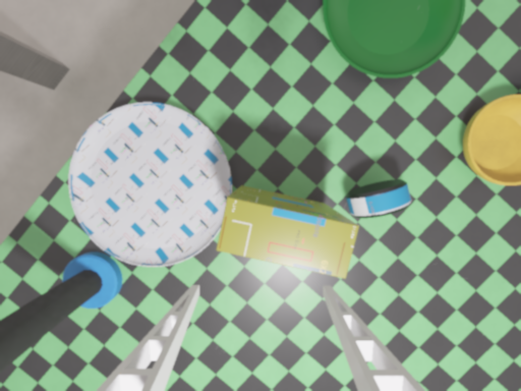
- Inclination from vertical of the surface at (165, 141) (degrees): 90
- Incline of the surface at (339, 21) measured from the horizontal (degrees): 21
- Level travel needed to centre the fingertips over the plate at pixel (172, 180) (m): 0.182
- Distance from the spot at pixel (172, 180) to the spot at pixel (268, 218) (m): 0.233
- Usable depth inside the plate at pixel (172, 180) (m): 0.016
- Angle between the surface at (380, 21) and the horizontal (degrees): 0
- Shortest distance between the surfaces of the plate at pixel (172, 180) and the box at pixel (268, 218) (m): 0.011
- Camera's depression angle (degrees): 84
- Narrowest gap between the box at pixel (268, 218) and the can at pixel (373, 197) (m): 0.026
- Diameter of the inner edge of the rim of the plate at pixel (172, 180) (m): 0.252
